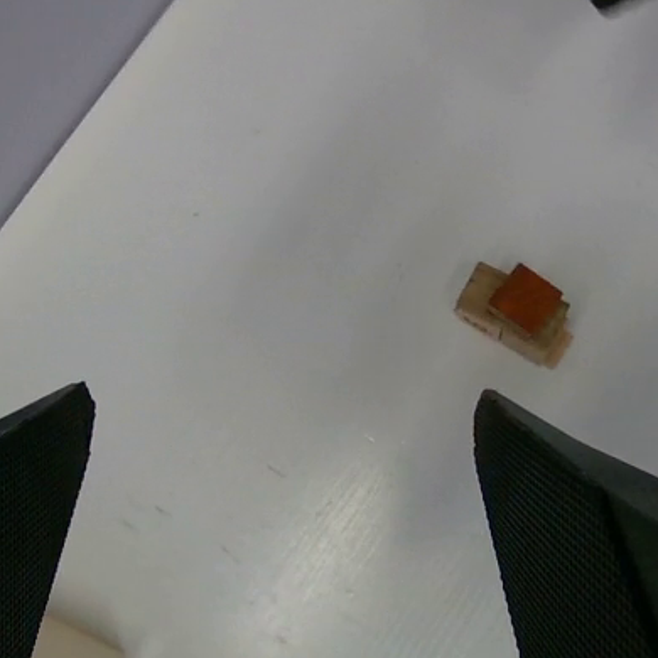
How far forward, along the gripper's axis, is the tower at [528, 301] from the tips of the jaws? about 0.159 meters
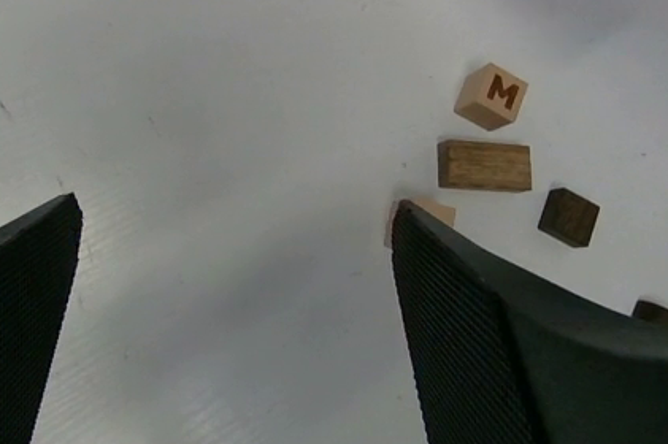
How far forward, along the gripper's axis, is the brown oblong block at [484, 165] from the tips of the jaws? about 0.159 meters
